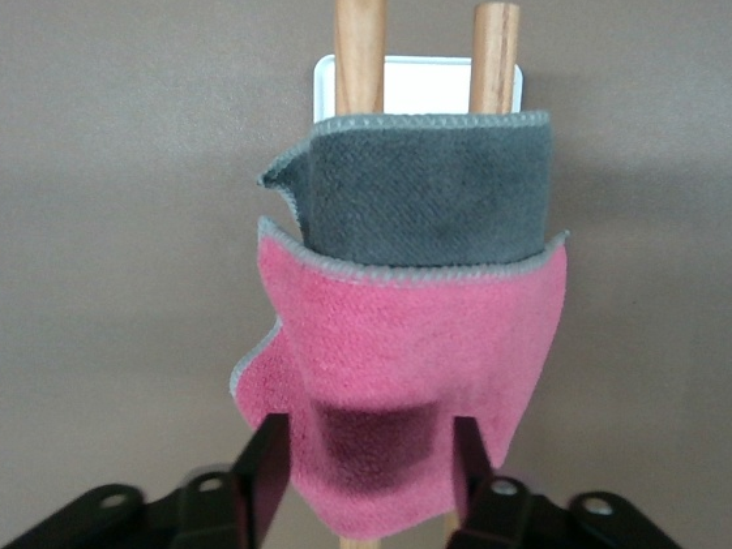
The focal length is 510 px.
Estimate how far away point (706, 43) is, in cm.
26.2
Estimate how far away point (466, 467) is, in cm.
12.8
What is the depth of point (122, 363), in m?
0.305
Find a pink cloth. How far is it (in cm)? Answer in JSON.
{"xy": [379, 354], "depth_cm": 15.1}
